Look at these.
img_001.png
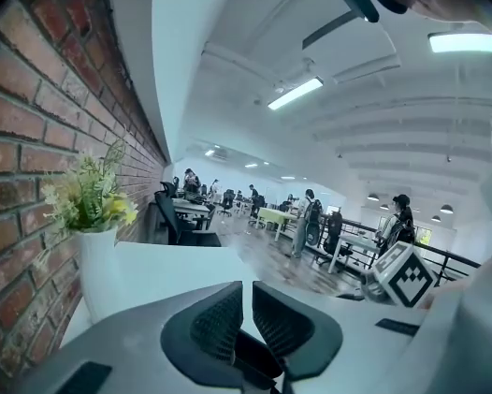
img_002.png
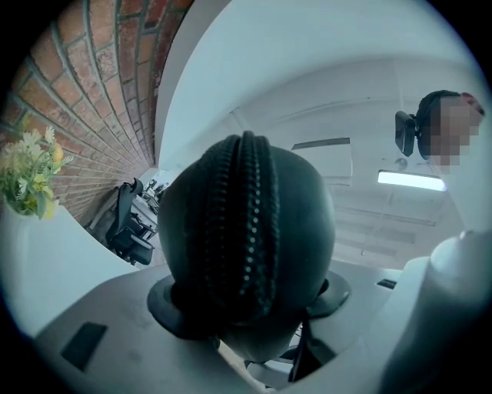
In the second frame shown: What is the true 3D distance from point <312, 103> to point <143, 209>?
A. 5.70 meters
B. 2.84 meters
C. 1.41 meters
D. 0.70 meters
B.
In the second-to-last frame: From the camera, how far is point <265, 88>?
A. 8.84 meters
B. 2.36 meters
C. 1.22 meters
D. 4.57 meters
B.
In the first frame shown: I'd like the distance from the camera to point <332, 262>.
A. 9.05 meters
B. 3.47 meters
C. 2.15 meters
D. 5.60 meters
C.
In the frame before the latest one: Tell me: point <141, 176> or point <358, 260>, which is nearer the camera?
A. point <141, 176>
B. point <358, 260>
A.
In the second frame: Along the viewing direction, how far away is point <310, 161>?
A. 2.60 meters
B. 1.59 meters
B.
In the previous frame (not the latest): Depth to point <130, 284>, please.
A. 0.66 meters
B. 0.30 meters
B.
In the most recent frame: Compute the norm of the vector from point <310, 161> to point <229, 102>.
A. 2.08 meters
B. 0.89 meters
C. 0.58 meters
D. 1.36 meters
D.
